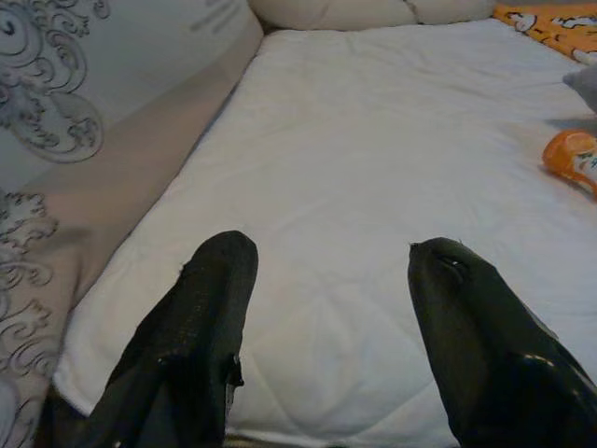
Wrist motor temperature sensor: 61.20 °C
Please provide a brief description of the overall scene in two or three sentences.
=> The view shows a broad white padded surface, with upholstery bearing a dark scroll pattern along the left side and pale cushioning at the far end. An orange item and part of a grey one lie near the right edge, and an orange patterned fabric is visible in the far right corner. Two dark gripper fingers extend into view from the bottom.
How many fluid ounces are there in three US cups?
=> Three US cups contain 24 US fluid ounces.
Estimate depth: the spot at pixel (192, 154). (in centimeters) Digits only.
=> 54.2
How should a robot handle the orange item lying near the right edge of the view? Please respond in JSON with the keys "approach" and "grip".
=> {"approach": "Move in slowly from above, keeping clear of the grey item nearby", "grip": "Close gently and stop at first firm contact, as its contents and stiffness are unknown"}
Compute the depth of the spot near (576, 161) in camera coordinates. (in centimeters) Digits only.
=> 42.3
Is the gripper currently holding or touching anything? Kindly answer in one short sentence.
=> The gripper does not appear to be holding anything, as its two dark fingers are open with nothing between them.
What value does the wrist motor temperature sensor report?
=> 61.20 °C
